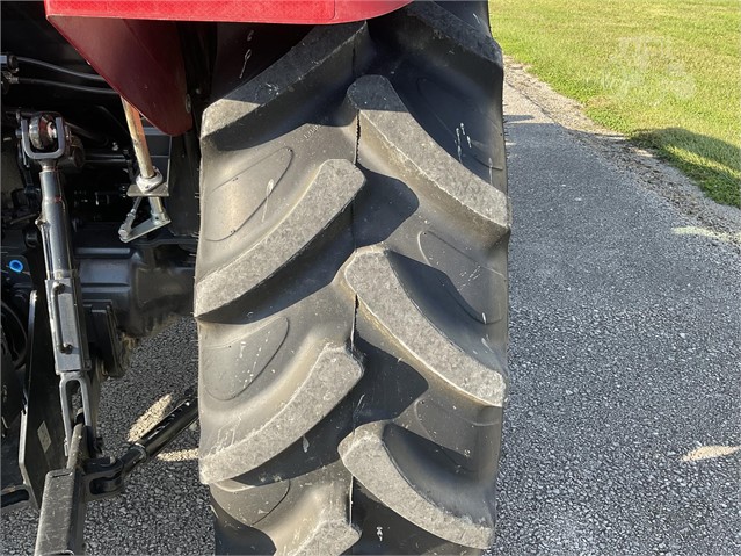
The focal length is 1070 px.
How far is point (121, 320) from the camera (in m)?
1.933
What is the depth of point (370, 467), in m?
1.429
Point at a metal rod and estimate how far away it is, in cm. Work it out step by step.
Pixel: (138, 139)
Edges: (124, 99), (149, 177)
Span in the image = sqrt((149 - 124)^2 + (177 - 99)^2) = 82 px
Actual span ≈ 12.0 cm
Depth = focal length * actual span / span in the image = 1070 * 12.0 / 82 = 156.6 cm
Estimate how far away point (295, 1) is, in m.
1.229
